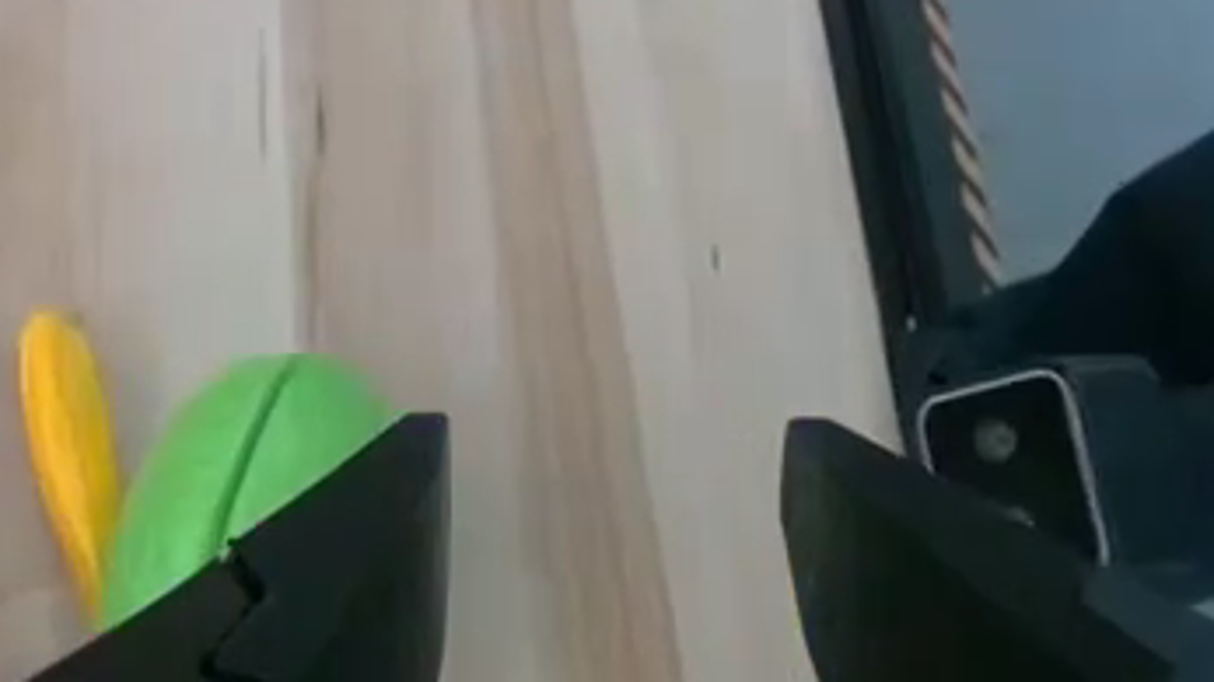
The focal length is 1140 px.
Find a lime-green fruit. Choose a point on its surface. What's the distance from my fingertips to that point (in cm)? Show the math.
Where the fingertips would meet: at (621, 464), depth ≈ 11.0 cm
Lime-green fruit: at (229, 484), depth ≈ 17.9 cm
Ahead = object depth - fingertip depth = 17.9 - 11.0 = 6.9 cm
Right of the fingertips ≈ -5.5 cm
Down from the fingertips ≈ 1.5 cm
Total distance = sqrt(ahead^2 + right^2 + down^2) = sqrt(6.9^2 + (-5.5)^2 + 1.5^2) = 9.0 cm
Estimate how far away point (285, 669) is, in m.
0.060
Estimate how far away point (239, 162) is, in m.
0.240
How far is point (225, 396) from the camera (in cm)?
18.6
